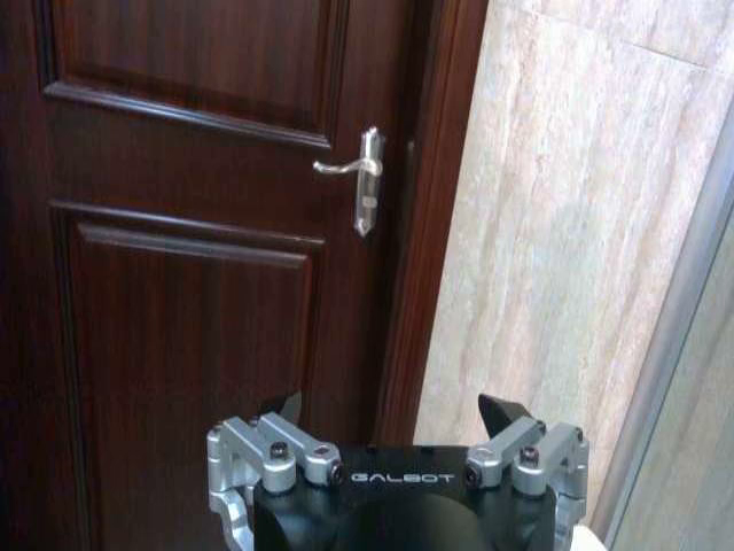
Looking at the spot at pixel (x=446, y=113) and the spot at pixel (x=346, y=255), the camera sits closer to the spot at pixel (x=446, y=113).
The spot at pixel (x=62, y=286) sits 70.5 cm from the camera.
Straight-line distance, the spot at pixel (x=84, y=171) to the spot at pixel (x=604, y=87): 94.1 cm.
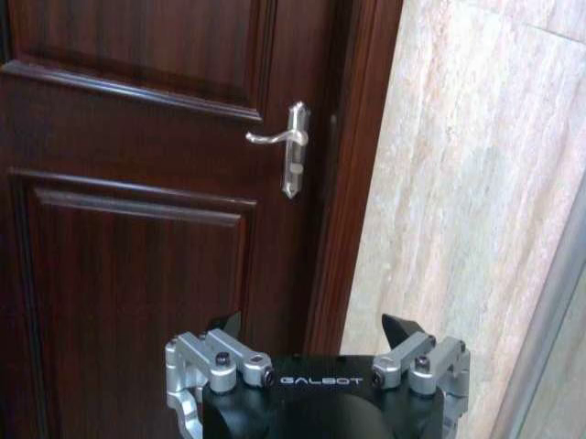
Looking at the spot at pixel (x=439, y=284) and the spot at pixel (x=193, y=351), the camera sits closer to the spot at pixel (x=193, y=351).
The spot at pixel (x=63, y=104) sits 58.0 cm from the camera.
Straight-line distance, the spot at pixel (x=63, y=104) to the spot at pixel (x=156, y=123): 17.1 cm.
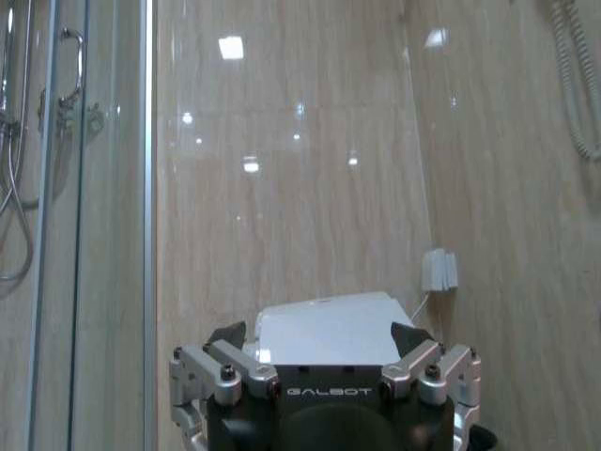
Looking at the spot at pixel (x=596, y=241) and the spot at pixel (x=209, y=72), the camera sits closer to the spot at pixel (x=596, y=241).
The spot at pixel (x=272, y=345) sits 74.0 cm from the camera.
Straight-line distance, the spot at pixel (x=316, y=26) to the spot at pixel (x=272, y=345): 112.4 cm.
